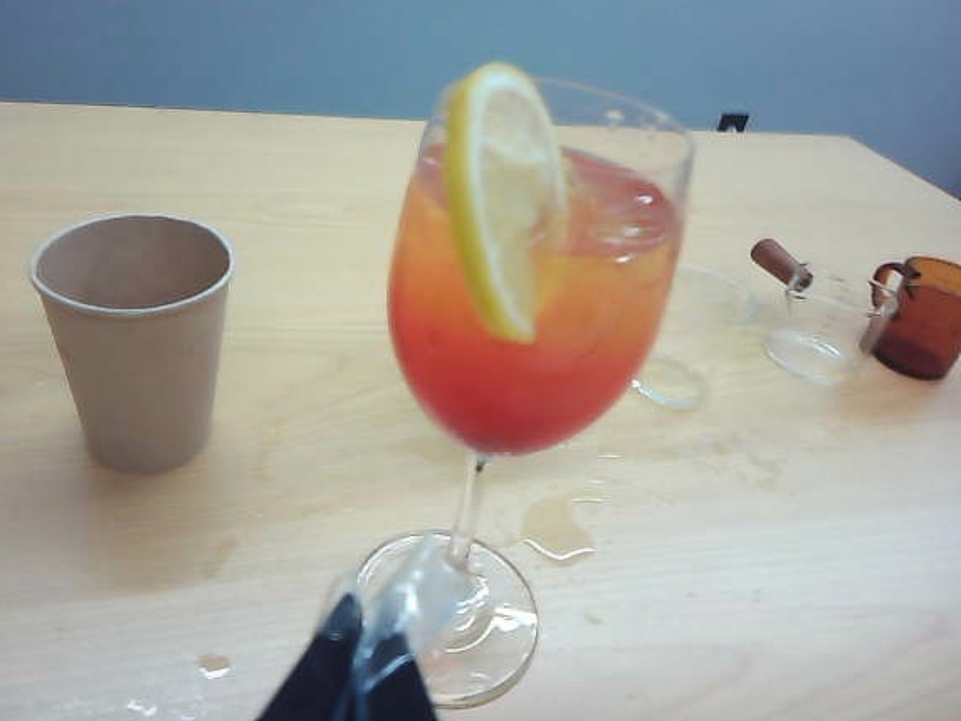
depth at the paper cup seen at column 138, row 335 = 28 cm.
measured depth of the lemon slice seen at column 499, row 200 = 16 cm.
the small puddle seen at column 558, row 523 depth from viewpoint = 34 cm.
